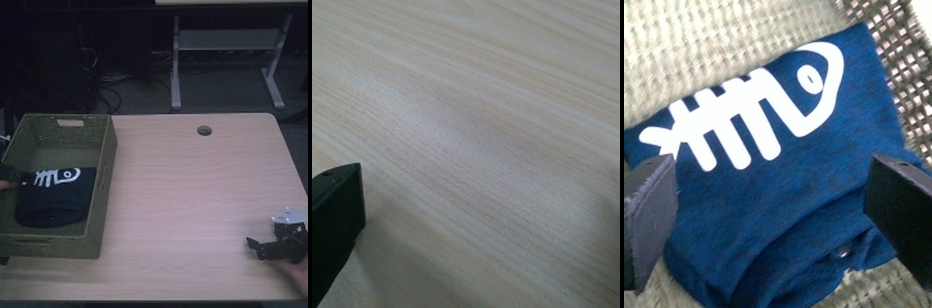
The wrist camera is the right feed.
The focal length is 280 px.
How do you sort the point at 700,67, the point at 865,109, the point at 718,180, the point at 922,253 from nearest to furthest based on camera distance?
the point at 922,253 < the point at 718,180 < the point at 865,109 < the point at 700,67

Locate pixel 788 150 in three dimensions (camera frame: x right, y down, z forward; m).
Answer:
(0.007, -0.002, 0.190)

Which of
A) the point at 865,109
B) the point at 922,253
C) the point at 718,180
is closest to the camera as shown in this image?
the point at 922,253

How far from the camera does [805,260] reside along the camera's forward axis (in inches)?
6.55

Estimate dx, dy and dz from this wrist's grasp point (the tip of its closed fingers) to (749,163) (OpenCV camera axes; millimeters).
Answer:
(-16, -1, 72)

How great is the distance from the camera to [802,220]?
0.587 feet

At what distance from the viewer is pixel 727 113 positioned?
0.19 meters

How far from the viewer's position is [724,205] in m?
0.18

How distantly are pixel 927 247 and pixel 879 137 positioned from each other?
141 millimetres

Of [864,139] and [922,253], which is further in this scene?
[864,139]

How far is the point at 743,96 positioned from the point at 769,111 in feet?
0.07

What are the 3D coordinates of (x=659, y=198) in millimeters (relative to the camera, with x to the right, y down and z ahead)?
(-35, 13, 80)

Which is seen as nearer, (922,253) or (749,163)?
(922,253)

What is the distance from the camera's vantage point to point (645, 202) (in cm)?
7.0

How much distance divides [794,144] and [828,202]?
0.144ft

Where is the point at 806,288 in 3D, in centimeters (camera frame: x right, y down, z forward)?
(1.8, 8.4, 17.7)

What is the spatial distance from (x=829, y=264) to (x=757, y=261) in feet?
0.15

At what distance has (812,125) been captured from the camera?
195 millimetres

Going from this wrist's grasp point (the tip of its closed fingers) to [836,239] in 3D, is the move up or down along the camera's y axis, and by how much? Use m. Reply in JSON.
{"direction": "down", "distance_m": 0.044}

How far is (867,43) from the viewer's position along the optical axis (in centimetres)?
21.8

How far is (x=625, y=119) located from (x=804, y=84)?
142 mm

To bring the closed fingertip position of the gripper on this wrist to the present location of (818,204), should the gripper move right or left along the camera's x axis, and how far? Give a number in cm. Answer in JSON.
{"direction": "right", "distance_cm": 2.8}

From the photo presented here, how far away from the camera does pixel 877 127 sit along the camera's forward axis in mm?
212

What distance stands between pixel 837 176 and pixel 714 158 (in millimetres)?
82

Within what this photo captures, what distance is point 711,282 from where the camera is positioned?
0.17m

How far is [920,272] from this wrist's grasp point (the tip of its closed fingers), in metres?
0.06
